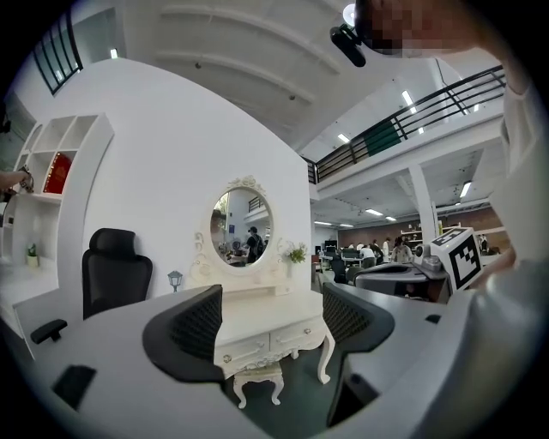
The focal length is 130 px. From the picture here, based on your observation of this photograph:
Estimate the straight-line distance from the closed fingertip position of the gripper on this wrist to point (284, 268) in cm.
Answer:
94.8

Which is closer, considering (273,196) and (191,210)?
(191,210)

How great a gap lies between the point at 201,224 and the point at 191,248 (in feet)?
0.52

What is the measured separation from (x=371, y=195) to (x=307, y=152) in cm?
304.7

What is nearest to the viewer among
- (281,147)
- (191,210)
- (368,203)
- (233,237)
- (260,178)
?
(191,210)

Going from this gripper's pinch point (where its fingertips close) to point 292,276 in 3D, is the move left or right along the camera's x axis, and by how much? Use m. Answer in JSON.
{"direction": "right", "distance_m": 0.138}

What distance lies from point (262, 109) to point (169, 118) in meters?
4.26

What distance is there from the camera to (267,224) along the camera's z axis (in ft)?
3.37

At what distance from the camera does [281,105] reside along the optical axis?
11.719 ft

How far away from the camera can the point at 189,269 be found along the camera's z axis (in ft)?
2.17

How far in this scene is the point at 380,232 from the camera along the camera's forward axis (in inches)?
202.16

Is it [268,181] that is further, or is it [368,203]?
[368,203]

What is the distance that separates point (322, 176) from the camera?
140.59 inches

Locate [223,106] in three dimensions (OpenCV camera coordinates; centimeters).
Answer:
(-50.9, -113.1, 101.0)

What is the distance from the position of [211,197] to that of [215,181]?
0.13 meters

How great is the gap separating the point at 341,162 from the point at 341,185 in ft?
2.36

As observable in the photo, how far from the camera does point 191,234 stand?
27.91 inches

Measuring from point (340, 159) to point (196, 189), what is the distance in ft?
11.93

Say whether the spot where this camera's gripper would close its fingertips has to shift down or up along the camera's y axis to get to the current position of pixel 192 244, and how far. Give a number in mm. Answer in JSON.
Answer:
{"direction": "down", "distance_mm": 104}

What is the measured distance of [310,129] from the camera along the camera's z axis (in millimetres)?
3840

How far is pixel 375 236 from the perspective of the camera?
205.88 inches

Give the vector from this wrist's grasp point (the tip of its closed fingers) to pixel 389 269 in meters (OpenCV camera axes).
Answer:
(0.192, 0.035, 0.061)

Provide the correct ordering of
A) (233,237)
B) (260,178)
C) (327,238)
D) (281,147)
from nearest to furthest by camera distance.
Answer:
(233,237)
(260,178)
(281,147)
(327,238)

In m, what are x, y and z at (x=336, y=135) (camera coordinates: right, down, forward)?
(2.348, -3.156, 4.084)

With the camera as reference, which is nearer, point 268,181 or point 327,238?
point 268,181

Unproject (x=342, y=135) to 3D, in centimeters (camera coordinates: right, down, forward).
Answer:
(258.5, -313.9, 405.6)

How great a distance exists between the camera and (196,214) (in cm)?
74.5
